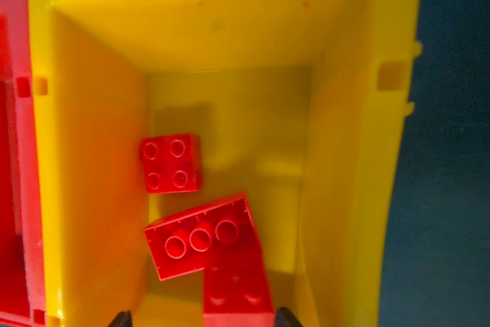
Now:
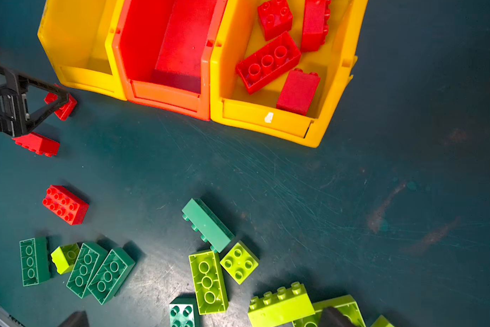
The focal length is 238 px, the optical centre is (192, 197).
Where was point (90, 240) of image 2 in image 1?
out of view
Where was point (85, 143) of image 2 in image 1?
out of view
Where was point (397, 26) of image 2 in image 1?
[423, 106]
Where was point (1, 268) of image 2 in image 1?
out of view
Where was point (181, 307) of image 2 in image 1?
out of view
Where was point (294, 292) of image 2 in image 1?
out of view
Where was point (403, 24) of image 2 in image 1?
[435, 100]
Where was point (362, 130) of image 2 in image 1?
[385, 309]
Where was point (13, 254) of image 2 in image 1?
out of view
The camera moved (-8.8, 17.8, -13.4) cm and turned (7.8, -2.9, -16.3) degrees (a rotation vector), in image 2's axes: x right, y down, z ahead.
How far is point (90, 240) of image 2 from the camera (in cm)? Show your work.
Match in image 1: out of view, so can't triangulate
Depth ≈ 35.8 cm
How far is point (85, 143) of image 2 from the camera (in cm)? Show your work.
Match in image 1: out of view, so can't triangulate
Depth ≈ 37.2 cm
